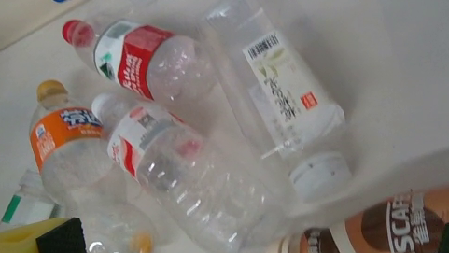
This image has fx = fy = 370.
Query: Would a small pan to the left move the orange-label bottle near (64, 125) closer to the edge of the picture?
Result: No.
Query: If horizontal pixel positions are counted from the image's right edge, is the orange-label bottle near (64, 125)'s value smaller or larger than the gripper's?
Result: Larger.
